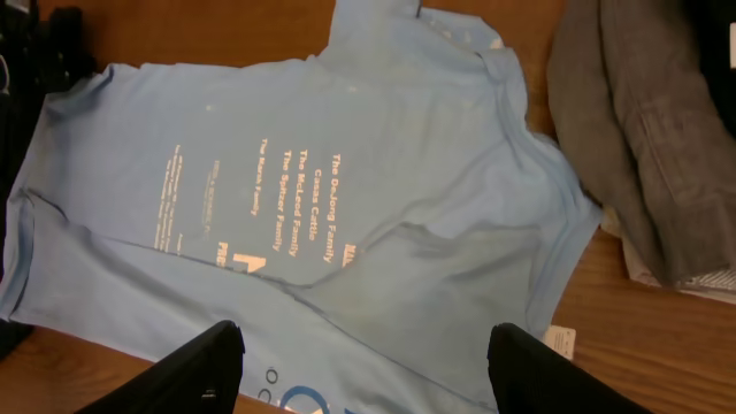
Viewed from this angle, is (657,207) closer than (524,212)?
Yes

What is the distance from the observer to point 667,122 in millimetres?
237

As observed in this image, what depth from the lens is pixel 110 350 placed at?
0.46 m

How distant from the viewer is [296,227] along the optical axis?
0.40 meters

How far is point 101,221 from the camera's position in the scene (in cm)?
48.2

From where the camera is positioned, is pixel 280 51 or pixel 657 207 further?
pixel 280 51

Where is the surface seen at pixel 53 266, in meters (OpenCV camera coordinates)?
(-0.419, 0.082, 0.497)

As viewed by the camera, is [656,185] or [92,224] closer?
[656,185]

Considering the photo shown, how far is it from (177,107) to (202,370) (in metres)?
0.47

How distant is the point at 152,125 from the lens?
0.47 metres

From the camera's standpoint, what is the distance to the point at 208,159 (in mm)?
444

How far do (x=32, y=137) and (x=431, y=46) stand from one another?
1.738ft

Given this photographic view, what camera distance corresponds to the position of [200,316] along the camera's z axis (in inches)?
16.68

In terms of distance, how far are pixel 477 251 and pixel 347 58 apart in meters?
0.24

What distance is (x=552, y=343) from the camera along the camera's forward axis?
0.32 m

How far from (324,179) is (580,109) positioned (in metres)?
0.24

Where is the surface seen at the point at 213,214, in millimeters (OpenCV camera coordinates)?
(-176, 11, 434)
